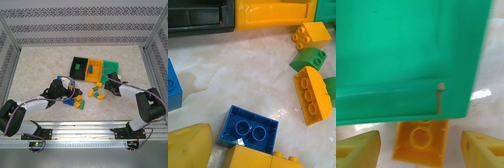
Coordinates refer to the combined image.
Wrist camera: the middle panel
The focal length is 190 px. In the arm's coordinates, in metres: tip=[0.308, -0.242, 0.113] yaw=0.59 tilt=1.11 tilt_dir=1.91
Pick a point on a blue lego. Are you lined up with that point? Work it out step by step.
Blue lego: at (247, 128)
Going straight down, the gripper lands at: (241, 153)
Gap right in the image ~ 0.006 m
Gap up in the image ~ 0.023 m
Image right, in the arm's axes = (cos(yaw), sin(yaw)) = (cos(0.59), sin(0.59)) = (0.831, 0.556)
Image up, in the arm's axes = (-sin(yaw), cos(yaw)) = (-0.556, 0.831)
Move = gap right * image right + gap up * image up = 0.006 * (0.831, 0.556) + 0.023 * (-0.556, 0.831) = (-0.008, 0.022) m
New position = tip + move = (0.308, -0.242) + (-0.008, 0.022) = (0.300, -0.220) m
Distance to move = sqrt((-0.008)**2 + 0.022**2) = 0.023 m
Lined up (within 0.02 m)? 0.023 >= 0.02, so no
